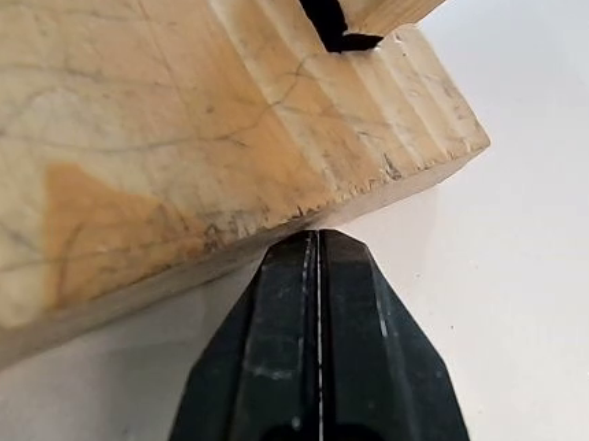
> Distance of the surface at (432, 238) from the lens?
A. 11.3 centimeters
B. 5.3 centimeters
A
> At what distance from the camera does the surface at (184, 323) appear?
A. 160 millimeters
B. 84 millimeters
B
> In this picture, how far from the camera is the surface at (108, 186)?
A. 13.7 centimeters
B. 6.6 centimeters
B
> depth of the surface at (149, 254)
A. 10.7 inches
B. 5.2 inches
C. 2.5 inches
C
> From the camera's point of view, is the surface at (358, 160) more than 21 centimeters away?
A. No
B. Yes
A
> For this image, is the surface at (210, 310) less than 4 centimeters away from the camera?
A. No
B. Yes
A
